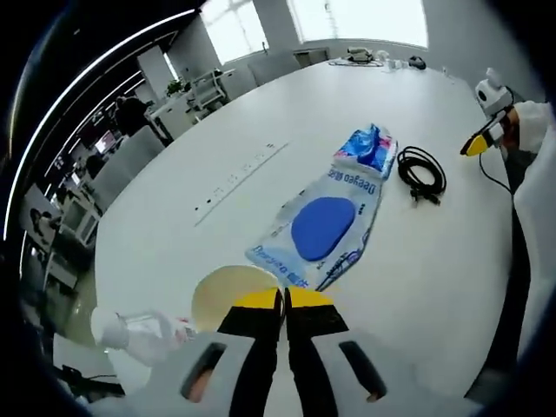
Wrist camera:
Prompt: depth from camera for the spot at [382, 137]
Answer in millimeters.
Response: 339 millimeters

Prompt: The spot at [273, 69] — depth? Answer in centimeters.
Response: 113.7 centimeters

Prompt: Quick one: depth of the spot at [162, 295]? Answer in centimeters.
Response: 25.2 centimeters

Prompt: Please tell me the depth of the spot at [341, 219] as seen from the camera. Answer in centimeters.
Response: 25.2 centimeters

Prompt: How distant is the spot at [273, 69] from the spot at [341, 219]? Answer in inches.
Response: 55.3 inches

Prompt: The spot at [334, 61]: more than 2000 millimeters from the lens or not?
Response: no

